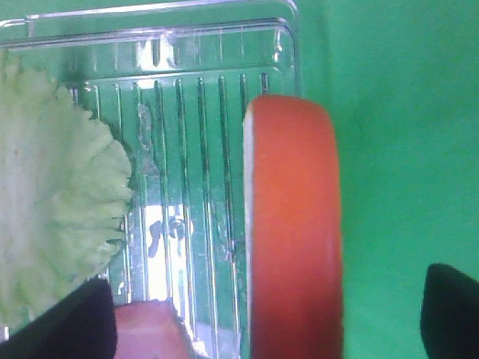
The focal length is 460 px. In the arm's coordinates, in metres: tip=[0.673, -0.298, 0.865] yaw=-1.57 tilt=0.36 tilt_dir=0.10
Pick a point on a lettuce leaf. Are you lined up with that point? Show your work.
Lettuce leaf: pixel (31, 175)
Spot straight below the gripper: (262, 247)
Offset right in the image ≈ -0.103 m
Offset up in the image ≈ 0.034 m
Image right, in the arm's axes = (cos(yaw), sin(yaw)) = (cos(-1.57), sin(-1.57)) = (0.001, -1.000)
Image up, in the arm's axes = (-sin(yaw), cos(yaw)) = (1.000, 0.001)
Move = offset right × image right + offset up × image up = -0.103 × (0.001, -1.000) + 0.034 × (1.000, 0.001) = (0.034, 0.103) m
Target = tip + move = (0.673, -0.298) + (0.034, 0.103) = (0.707, -0.195) m
Length of the move = √(0.034² + 0.103²) = 0.108 m
Lined up (within 0.02 m)? 0.108 ≥ 0.02, so no
